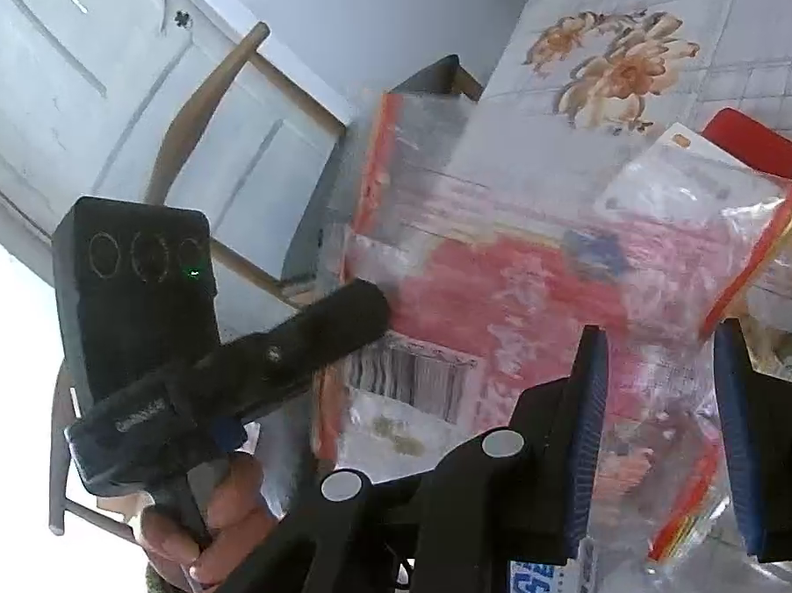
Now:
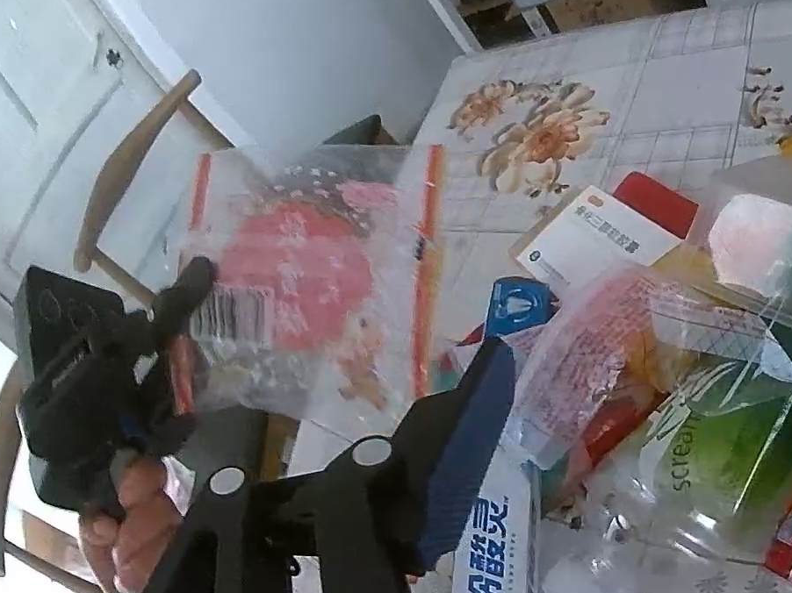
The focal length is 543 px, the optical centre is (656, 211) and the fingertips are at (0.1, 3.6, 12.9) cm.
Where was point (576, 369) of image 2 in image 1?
[662, 342]
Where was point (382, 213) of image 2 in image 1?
[452, 156]
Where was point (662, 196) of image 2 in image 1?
[759, 137]
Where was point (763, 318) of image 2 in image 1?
out of view
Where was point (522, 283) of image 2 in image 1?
[597, 234]
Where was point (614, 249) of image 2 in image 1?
[702, 197]
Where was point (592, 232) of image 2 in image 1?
[677, 175]
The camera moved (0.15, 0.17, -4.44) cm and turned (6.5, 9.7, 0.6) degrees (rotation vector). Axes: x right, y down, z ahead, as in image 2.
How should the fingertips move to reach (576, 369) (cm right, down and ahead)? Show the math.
In image 1: (662, 342)
Lens distortion: small
With the camera's turn undone = (662, 342) rotated by (-6.5, -9.7, -0.6) degrees = (570, 412)
Parallax in y = 412 − 369 = 43 px
Pixels from centre = 412 − 211 = 201 px
Depth = (focal length × move down − pixels from centre × move ahead) ÷ parallax = (543 × 0.17 − 201 × (-4.44)) ÷ 43 = (92.31 − (-892.44)) ÷ 43 = 984.75 ÷ 43 = 22.9 cm
Right of the camera ≈ -3.5 cm
Down from the camera ≈ 6.9 cm
From the fingertips = (right, down, depth) − fingertips = (-3.5, 6.9, 22.9) − (0.1, 3.6, 12.9) = (-3.6, 3.3, 10.0) cm
Would the fingertips close on that exact spot? no
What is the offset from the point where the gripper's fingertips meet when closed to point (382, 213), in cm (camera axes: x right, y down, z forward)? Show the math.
In image 1: (452, 156)
Lens distortion: too large to triangulate
Depth by eye ≈ 21.1 cm
Right of the camera ≈ -11.7 cm
Down from the camera ≈ 0.1 cm
From the fingertips = (right, down, depth) − fingertips = (-11.7, 0.1, 21.1) − (0.1, 3.6, 12.9) = (-11.8, -3.5, 8.2) cm
Would the fingertips close on that exact spot? no
